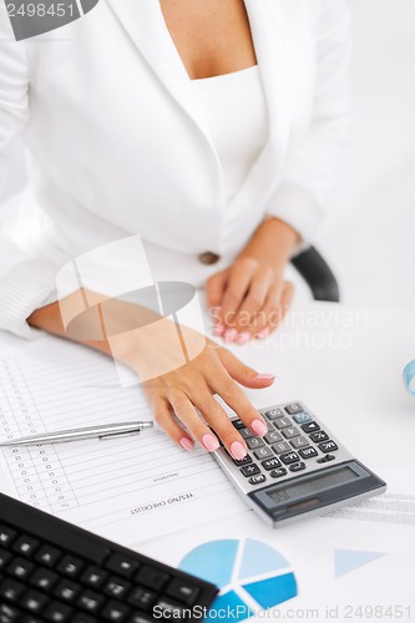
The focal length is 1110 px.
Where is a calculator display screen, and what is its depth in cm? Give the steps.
Location: (313, 485)
Edges: (271, 497), (355, 472)
Apparent size = sqrt((355 - 271)^2 + (497 - 472)^2) = 88 px
Physical size: about 6.7 cm
Distance from the camera = focal length * physical size / apparent size = 1110 * 6.7 / 88 = 84.5 cm
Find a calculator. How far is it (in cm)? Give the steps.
Location: (295, 467)
Edges: (217, 450), (385, 489)
Apparent size = sqrt((385 - 217)^2 + (489 - 450)^2) = 172 px
Physical size: about 13.3 cm
Distance from the camera = focal length * physical size / apparent size = 1110 * 13.3 / 172 = 85.8 cm
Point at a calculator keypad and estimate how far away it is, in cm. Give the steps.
Location: (284, 445)
Edges: (233, 462), (325, 431)
Apparent size = sqrt((325 - 233)^2 + (462 - 431)^2) = 97 px
Physical size: about 7.7 cm
Distance from the camera = focal length * physical size / apparent size = 1110 * 7.7 / 97 = 88.1 cm
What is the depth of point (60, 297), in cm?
106.0
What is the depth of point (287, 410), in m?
0.92
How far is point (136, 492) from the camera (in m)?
0.85
